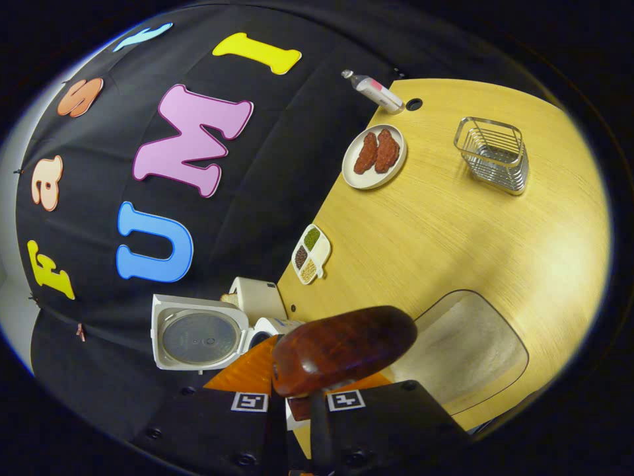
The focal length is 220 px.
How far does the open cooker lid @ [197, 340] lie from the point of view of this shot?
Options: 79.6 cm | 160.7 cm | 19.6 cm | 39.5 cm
39.5 cm
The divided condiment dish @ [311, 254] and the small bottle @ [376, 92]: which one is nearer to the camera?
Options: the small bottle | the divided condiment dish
the small bottle
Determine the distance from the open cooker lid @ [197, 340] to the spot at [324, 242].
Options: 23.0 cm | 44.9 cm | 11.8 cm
44.9 cm
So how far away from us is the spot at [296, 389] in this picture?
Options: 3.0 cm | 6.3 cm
6.3 cm
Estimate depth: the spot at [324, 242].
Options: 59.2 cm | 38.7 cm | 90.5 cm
59.2 cm
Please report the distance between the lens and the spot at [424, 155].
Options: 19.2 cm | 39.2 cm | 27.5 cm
39.2 cm
